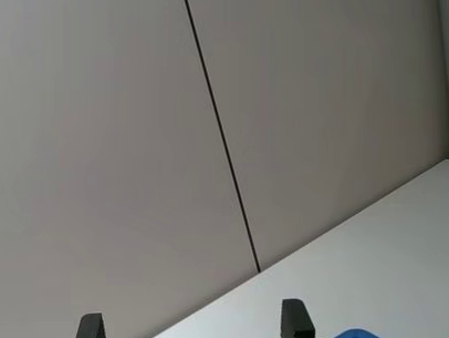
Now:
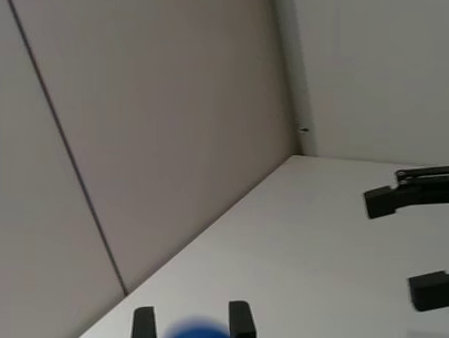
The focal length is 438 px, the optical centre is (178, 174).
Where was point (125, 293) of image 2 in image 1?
[258, 270]
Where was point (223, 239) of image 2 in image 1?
[360, 234]
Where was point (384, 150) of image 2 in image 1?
out of view
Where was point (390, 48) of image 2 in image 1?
out of view
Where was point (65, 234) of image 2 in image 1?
[211, 207]
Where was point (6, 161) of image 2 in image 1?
[169, 137]
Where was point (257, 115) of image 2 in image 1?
[407, 115]
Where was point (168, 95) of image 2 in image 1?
[316, 89]
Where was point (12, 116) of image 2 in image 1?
[177, 100]
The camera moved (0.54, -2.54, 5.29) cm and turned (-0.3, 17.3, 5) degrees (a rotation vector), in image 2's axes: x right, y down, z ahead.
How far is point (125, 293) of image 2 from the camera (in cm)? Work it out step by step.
In image 1: (258, 270)
Lens distortion: small
With the camera's turn undone = (258, 270) rotated by (0.3, -17.3, -5) degrees = (133, 265)
Disparity in y = 265 - 293 = -28 px
Pixels from centre = 265 - 174 = 91 px
Depth = (focal length * move down - pixels from centre * move ahead) / disparity = (438 * (-2.54) - 91 * 5.29) / (-28) = (-1112.52 - 481.39) / (-28) = -1593.91 / (-28) = 56.9 cm
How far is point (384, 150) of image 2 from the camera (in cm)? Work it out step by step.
In image 1: out of view, so can't triangulate
Depth ≈ 68.7 cm
